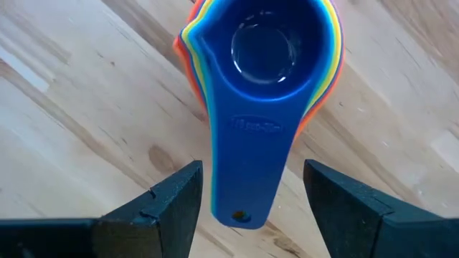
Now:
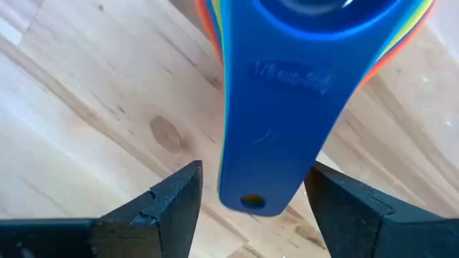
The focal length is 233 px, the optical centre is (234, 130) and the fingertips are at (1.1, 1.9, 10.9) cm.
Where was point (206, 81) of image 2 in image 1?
[194, 116]
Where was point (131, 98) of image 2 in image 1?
[133, 132]
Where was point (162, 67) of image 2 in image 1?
[159, 107]
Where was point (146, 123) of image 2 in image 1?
[145, 152]
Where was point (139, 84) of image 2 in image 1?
[140, 121]
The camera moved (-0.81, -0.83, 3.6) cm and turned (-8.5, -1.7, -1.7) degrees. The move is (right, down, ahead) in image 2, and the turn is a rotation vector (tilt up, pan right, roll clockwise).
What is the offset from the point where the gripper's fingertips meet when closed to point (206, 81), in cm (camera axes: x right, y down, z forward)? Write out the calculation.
In image 1: (194, 116)
Lens distortion: small
Without the rotation = (194, 116) rotated by (8.5, 1.7, 1.7) degrees = (201, 80)
Shift in x = 201 - 206 = -5 px, too small to triangulate
Depth by eye ~ 14.6 cm
Right of the camera = (x - centre x) * depth / focal length = (206 - 234) * 14.6 / 233 = -1.8 cm
Down from the camera = (y - centre y) * depth / focal length = (81 - 130) * 14.6 / 233 = -3.1 cm
Offset = (right, down, depth) - fingertips = (-1.8, -3.1, 14.6) - (1.1, 1.9, 10.9) = (-2.9, -5.0, 3.7) cm
Between the fingers? no
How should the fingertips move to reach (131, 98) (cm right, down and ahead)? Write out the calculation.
In image 1: (133, 132)
Lens distortion: small
Without the rotation = (133, 132) rotated by (8.5, 1.7, 1.7) degrees = (141, 95)
Shift in x = 141 - 131 = 10 px
Pixels from centre = 141 - 234 = -93 px
Depth = (focal length * move right - pixels from centre * move ahead) / shift = (233 * (-0.81) - (-93) * 3.6) / 10 = (-188.73 - (-334.8)) / 10 = 146.07 / 10 = 14.6 cm
Right of the camera = (x - centre x) * depth / focal length = (131 - 234) * 14.6 / 233 = -6.5 cm
Down from the camera = (y - centre y) * depth / focal length = (98 - 130) * 14.6 / 233 = -2.0 cm
Offset = (right, down, depth) - fingertips = (-6.5, -2.0, 14.6) - (1.1, 1.9, 10.9) = (-7.6, -3.9, 3.7) cm
Between the fingers? no
